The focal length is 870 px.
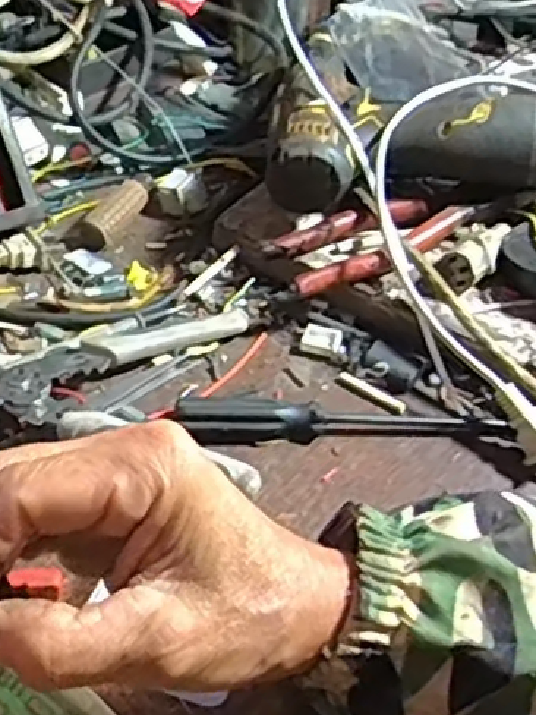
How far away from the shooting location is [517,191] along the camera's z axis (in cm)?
54.4

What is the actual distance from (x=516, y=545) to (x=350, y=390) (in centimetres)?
19.9

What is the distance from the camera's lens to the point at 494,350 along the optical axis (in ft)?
1.559

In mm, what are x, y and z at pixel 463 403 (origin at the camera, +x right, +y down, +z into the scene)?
(106, 26, 494)

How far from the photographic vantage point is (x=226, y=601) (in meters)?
0.262

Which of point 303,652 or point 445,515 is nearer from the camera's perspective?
point 303,652

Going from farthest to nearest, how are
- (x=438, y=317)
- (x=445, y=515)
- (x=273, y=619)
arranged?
(x=438, y=317) > (x=445, y=515) > (x=273, y=619)

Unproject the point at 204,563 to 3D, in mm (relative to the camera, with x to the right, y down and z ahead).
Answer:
(-19, 61, 259)

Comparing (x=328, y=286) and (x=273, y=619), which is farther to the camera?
(x=328, y=286)

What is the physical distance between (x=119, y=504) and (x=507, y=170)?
36.7 cm

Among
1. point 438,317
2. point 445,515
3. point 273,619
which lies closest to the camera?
point 273,619

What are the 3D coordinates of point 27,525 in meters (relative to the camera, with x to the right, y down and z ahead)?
(-0.070, 0.048, 0.247)

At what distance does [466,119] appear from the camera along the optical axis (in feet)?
1.703

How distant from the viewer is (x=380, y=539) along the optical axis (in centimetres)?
30.8

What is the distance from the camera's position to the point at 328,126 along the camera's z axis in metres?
0.518

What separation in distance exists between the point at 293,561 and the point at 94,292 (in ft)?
0.931

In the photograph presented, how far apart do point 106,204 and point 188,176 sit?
6.0 cm

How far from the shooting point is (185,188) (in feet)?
1.933

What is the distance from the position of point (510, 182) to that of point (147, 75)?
0.302 metres

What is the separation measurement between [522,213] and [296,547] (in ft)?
1.083

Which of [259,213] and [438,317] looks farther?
[259,213]

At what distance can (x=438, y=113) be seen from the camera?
0.535 meters

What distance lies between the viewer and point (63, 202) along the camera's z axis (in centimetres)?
60.4
